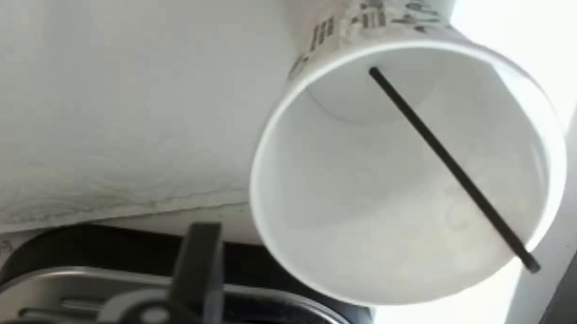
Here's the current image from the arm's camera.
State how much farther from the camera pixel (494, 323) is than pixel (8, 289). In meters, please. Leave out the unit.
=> 0.05
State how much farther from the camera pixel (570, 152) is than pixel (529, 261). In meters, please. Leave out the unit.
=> 0.12
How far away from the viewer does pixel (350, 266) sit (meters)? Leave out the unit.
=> 0.22
